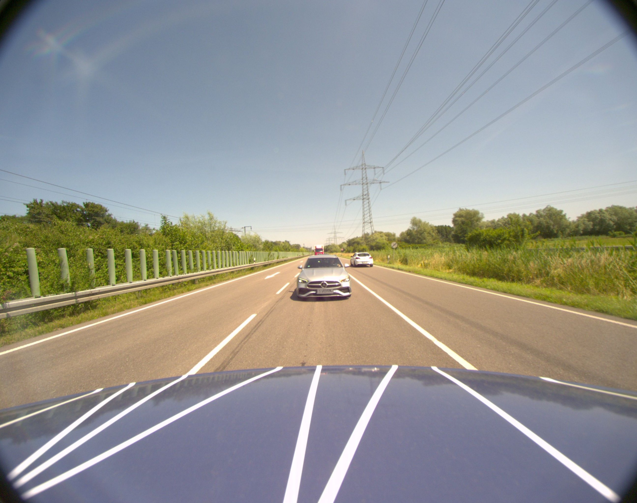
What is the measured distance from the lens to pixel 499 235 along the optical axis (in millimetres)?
20553

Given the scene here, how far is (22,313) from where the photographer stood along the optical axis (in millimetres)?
4990

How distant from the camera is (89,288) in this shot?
6497 mm

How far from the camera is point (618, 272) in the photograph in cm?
649

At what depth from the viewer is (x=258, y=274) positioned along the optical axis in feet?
60.9

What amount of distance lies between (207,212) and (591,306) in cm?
2598

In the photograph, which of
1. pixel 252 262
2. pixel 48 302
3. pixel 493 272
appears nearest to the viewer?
pixel 48 302

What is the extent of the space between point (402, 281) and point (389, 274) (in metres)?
3.75

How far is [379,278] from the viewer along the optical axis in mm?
13149

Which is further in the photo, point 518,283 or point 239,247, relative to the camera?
point 239,247

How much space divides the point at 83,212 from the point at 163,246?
41651 millimetres

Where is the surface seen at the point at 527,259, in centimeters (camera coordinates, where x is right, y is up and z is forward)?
(851, -21, 916)

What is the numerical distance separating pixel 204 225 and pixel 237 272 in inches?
245

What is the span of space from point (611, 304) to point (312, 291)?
7.51 m

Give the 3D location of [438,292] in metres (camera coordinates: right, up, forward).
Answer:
(4.53, -1.47, 8.53)

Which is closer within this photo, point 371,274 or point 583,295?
point 583,295

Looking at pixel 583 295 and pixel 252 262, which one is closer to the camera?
pixel 583 295

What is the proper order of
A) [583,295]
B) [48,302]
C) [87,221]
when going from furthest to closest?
[87,221], [583,295], [48,302]

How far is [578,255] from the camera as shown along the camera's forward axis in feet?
25.4

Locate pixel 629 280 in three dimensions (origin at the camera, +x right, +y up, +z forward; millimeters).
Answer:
(8926, -754, 6454)

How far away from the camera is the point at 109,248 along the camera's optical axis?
10.0 metres

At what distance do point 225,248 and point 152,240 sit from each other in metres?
9.34

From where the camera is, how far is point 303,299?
7.01 metres
